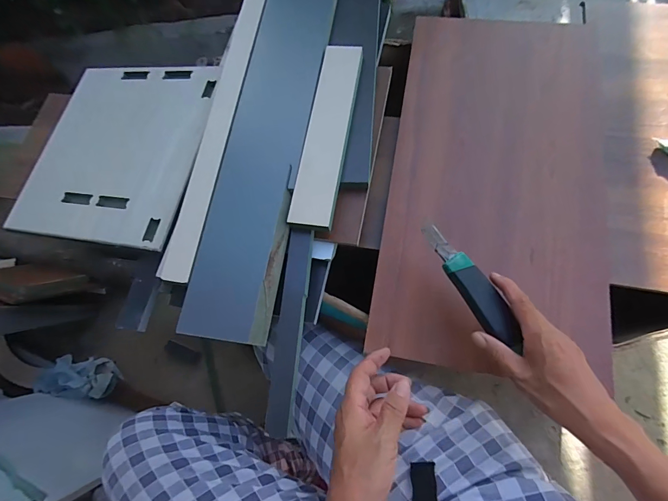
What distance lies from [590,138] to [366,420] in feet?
1.55

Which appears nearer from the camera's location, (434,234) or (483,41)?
(434,234)

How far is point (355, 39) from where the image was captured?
511 mm

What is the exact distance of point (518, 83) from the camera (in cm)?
51.1

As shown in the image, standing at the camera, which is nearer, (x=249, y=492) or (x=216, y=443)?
(x=249, y=492)

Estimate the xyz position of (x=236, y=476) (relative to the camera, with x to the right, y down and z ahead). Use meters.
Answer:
(-0.120, 0.276, 0.433)

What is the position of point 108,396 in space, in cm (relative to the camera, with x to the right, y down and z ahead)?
(-58.0, 37.5, 91.1)

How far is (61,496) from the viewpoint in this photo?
0.57 metres

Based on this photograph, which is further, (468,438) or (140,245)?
(140,245)

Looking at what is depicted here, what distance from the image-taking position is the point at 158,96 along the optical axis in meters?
0.56

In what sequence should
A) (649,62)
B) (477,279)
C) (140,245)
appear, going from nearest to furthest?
(477,279) → (140,245) → (649,62)

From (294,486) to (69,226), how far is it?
0.47 metres

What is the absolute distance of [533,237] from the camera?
430mm

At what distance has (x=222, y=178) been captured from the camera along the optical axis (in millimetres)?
435

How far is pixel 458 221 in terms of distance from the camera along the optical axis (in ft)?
1.46

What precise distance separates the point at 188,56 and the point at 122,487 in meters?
1.73

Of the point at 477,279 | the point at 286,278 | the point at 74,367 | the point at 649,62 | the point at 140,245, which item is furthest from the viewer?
the point at 74,367

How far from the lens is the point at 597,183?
1.479 ft

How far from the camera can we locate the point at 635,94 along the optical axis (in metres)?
0.50

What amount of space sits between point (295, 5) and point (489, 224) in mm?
430

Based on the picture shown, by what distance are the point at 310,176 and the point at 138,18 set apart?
173.0cm

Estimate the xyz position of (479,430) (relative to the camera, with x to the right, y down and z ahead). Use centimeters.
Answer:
(15.4, 19.0, 37.6)

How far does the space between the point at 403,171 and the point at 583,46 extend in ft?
1.12
